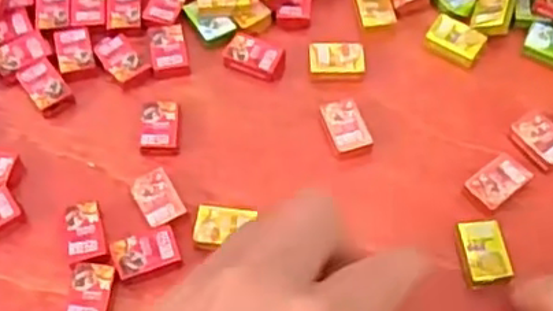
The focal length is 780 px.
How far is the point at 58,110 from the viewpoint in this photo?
350 mm

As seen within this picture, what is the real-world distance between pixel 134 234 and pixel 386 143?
117 millimetres

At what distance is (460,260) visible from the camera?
316 mm

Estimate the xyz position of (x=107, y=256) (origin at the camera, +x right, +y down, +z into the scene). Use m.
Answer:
(-0.068, 0.041, 0.313)

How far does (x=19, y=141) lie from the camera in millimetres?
343

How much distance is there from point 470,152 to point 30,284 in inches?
7.62

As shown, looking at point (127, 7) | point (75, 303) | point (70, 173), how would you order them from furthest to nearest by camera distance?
point (127, 7)
point (70, 173)
point (75, 303)

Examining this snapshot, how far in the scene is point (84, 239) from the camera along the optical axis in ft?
1.031

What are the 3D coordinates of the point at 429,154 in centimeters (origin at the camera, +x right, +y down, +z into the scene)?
(6.7, -0.1, 34.4)

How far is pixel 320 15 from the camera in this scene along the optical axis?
15.07 inches

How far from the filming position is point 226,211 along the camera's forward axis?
32.2 centimetres

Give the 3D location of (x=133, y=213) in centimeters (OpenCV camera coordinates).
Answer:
(-6.0, 2.4, 32.4)

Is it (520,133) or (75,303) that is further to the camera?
(520,133)

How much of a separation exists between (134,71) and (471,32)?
0.159 metres

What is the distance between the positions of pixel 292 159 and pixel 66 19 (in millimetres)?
129

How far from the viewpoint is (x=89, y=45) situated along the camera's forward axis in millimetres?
364

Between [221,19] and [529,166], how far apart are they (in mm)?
156

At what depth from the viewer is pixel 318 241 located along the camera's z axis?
0.834ft

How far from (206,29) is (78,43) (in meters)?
0.060

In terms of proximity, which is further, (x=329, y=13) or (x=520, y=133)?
(x=329, y=13)

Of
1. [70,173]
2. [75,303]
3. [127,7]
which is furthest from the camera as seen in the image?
[127,7]

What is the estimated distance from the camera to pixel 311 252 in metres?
0.250

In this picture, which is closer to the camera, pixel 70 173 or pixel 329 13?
pixel 70 173
